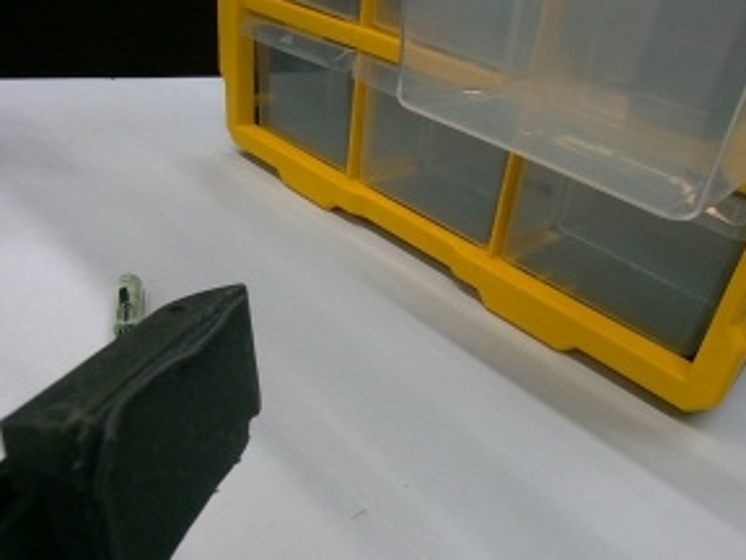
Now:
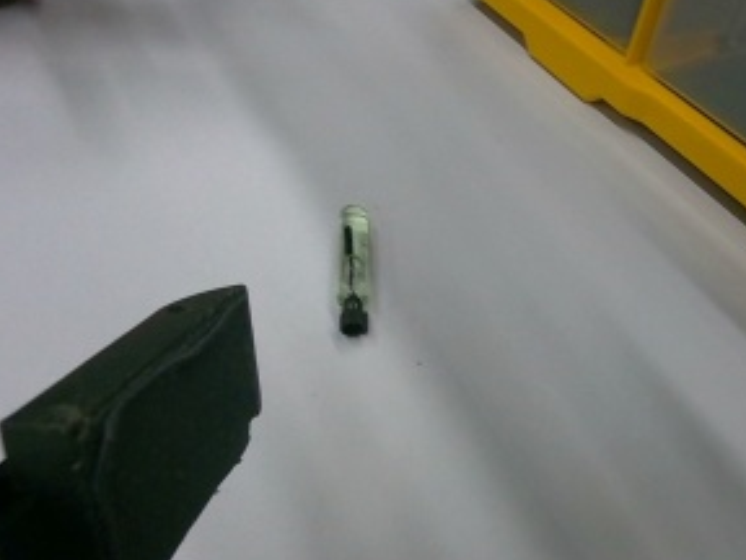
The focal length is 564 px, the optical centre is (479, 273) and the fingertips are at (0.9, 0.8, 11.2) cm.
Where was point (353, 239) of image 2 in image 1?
[128, 295]
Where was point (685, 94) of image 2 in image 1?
[391, 195]
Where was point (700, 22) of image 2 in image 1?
[402, 152]
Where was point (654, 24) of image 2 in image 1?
[359, 151]
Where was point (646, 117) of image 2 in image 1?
[365, 212]
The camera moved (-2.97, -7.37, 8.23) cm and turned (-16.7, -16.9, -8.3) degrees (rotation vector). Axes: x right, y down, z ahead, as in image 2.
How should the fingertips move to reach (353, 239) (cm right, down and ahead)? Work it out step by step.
Match in image 1: (128, 295)
Lens distortion: small
With the camera's turn undone = (128, 295) rotated by (16.7, 16.9, 8.3) degrees = (331, 99)
Parallax in y = 99 - 239 = -140 px
Pixels from centre = 99 - 273 = -174 px
Depth = (focal length * move down - pixels from centre * move ahead) / parallax = (564 * (-7.37) - (-174) * 8.23) / (-140) = (-4156.68 - (-1432.02)) / (-140) = -2724.66 / (-140) = 19.5 cm
Right of the camera = (x - centre x) * depth / focal length = (353 - 479) * 19.5 / 564 = -4.4 cm
Down from the camera = (y - centre y) * depth / focal length = (239 - 273) * 19.5 / 564 = -1.2 cm
Offset = (right, down, depth) - fingertips = (-4.4, -1.2, 19.5) - (0.9, 0.8, 11.2) = (-5.3, -2.0, 8.3) cm
Between the fingers? no
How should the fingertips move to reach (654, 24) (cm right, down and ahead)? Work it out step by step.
Match in image 1: (359, 151)
Lens distortion: small
With the camera's turn undone = (359, 151) rotated by (16.7, 16.9, 8.3) degrees = (557, -41)
Parallax in x = 557 - 654 = -97 px
Pixels from centre = 557 - 479 = 78 px
Depth = (focal length * move right - pixels from centre * move ahead) / parallax = (564 * (-2.97) - 78 * 8.23) / (-97) = (-1675.08 - 641.94) / (-97) = -2317.02 / (-97) = 23.9 cm
Right of the camera = (x - centre x) * depth / focal length = (654 - 479) * 23.9 / 564 = 7.4 cm
Down from the camera = (y - centre y) * depth / focal length = (24 - 273) * 23.9 / 564 = -10.6 cm
Offset = (right, down, depth) - fingertips = (7.4, -10.6, 23.9) - (0.9, 0.8, 11.2) = (6.5, -11.4, 12.7) cm
Between the fingers? no
